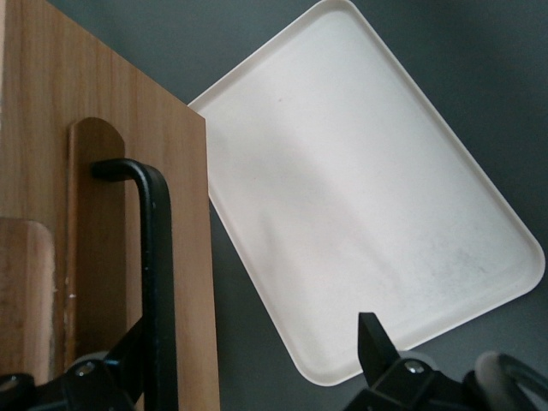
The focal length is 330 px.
* **the spot at pixel [484, 180] camera distance:** 32.7 cm
* **the black handle near [158, 282] distance from viewpoint:** 12.5 cm
* **the spot at pixel [109, 159] distance from viewpoint:** 15.0 cm
* **d(the black handle near [158, 282], the spot at pixel [109, 159]):** 6.4 cm
